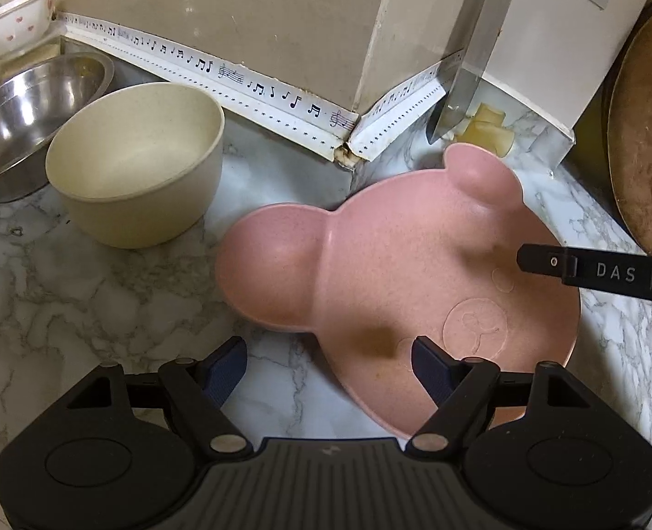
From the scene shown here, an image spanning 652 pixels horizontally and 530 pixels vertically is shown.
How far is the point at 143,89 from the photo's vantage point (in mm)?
185

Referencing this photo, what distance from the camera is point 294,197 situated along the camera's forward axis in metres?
0.216

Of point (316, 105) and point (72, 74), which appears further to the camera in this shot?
point (72, 74)

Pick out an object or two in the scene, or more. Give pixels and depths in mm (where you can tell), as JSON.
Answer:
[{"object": "marble counter", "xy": [58, 284], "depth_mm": 163}, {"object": "cream bowl", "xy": [136, 161], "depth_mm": 219}, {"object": "steel bowl", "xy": [26, 110]}, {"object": "pink bear-shaped plate", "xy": [402, 275], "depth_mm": 202}]

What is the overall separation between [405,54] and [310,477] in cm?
21.1

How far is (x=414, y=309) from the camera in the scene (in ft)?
0.635

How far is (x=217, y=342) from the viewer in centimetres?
16.7

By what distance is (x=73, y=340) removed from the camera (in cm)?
14.9

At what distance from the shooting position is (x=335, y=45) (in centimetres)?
14.5

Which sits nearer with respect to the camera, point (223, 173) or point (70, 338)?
point (70, 338)

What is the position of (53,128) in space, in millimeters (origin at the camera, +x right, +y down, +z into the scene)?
(-244, -121, 216)

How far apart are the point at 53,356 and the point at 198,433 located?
14.7 cm

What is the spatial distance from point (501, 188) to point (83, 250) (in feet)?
0.991

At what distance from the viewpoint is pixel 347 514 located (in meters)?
0.043

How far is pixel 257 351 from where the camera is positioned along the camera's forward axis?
0.555ft

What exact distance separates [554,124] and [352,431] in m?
0.350

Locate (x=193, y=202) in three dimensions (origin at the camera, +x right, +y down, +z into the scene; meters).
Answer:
(-0.072, -0.033, 0.174)

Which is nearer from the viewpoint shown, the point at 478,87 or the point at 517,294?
the point at 517,294
